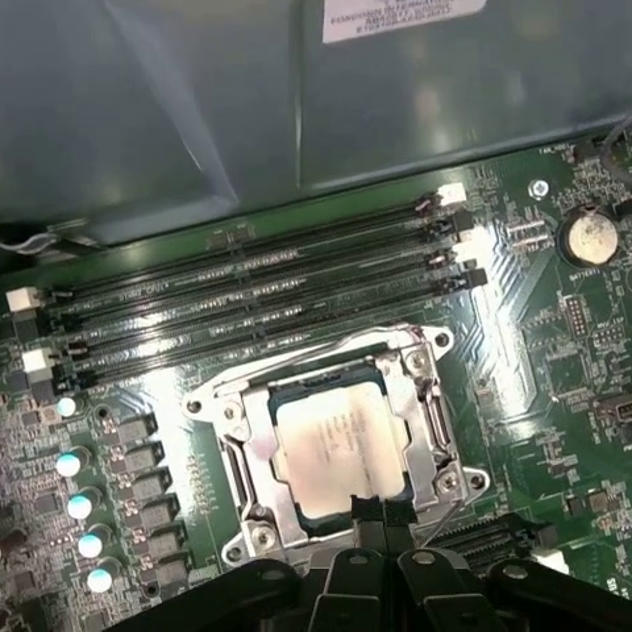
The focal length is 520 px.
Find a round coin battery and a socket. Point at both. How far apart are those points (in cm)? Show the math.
Round coin battery: pixel (587, 238), depth ≈ 20.1 cm
Socket: pixel (340, 447), depth ≈ 18.9 cm
Offset across the image ≈ 12.3 cm
Depth offset = 20.1 - 18.9 = 1.2 cm
Total distance = √(offset across the image² + depth offset²) = √(12.3² + 1.2²) = 12.4 cm
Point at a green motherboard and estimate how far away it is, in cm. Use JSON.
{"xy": [562, 396], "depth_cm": 20.6}
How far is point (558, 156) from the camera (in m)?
0.207
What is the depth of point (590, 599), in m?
0.098
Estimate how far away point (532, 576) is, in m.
0.107
